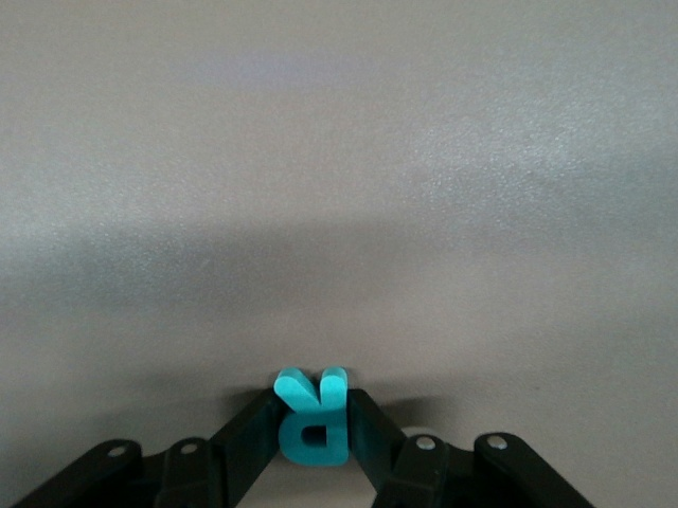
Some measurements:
the spot at pixel (382, 424) depth estimate = 4.9 inches.
the spot at pixel (415, 24) observed depth = 5.4 inches.
range to the spot at pixel (523, 377) = 5.8 inches.
the spot at pixel (413, 207) depth estimate = 5.7 inches.
the spot at pixel (277, 342) depth value = 5.9 inches.
Euclidean the spot at pixel (413, 207)–the spot at pixel (415, 24) = 2.4 inches.
camera range to the spot at pixel (428, 455) = 4.3 inches.
